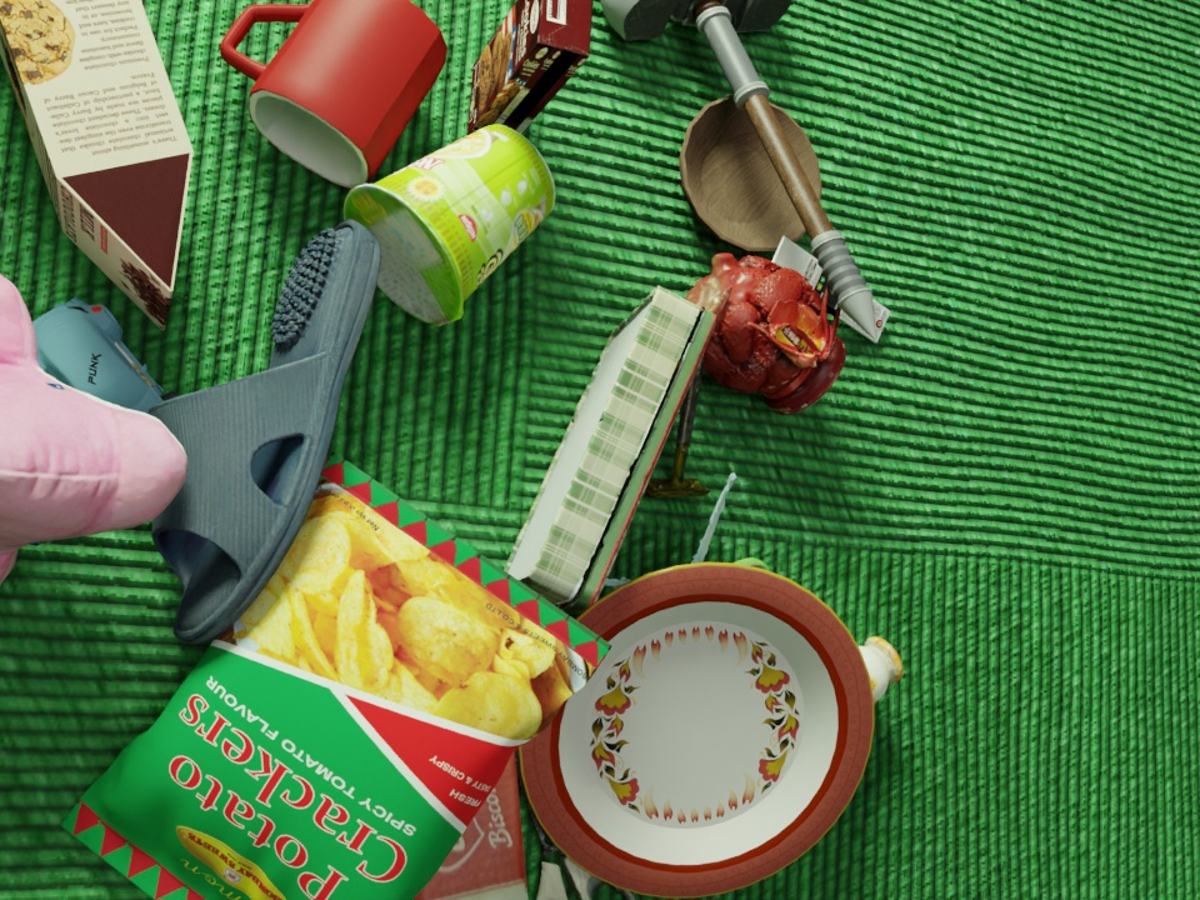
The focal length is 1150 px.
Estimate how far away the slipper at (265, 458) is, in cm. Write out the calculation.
Edges: (318, 234), (200, 645)
True span across the line of sight ≈ 24.0 cm
Span in pixels = √((318 - 200)² + (645 - 234)²) = 428 px
Depth = focal length × true span / span in pixels = 1150 × 24.0 / 428 = 64.5 cm
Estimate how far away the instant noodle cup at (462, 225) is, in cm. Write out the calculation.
Edges: (379, 269), (554, 182)
True span across the line of sight ≈ 12.3 cm
Span in pixels = √((554 - 379)² + (269 - 182)²) = 195 px
Depth = focal length × true span / span in pixels = 1150 × 12.3 / 195 = 72.5 cm
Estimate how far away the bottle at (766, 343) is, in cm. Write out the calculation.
Edges: (688, 293), (842, 366)
True span across the line of sight ≈ 11.8 cm
Span in pixels = √((842 - 688)² + (366 - 293)²) = 170 px
Depth = focal length × true span / span in pixels = 1150 × 11.8 / 170 = 79.8 cm
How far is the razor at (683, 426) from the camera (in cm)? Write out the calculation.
Edges: (699, 370), (647, 497)
True span across the line of sight ≈ 9.4 cm
Span in pixels = √((699 - 647)² + (497 - 370)²) = 137 px
Depth = focal length × true span / span in pixels = 1150 × 9.4 / 137 = 78.9 cm
